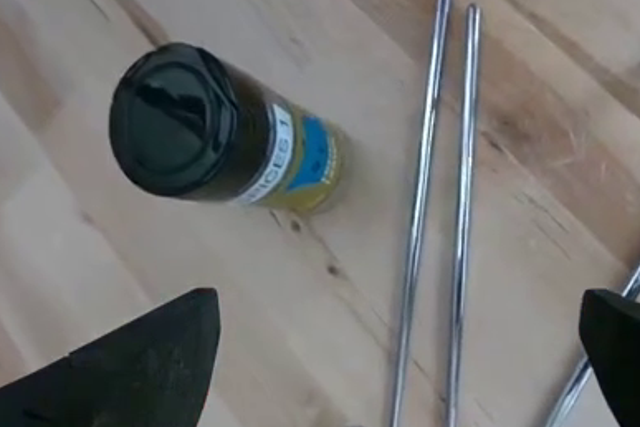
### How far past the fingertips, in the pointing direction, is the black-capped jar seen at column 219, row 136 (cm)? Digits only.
5.2

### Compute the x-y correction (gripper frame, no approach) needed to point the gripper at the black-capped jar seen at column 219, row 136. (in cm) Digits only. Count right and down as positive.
-4.8, -2.5

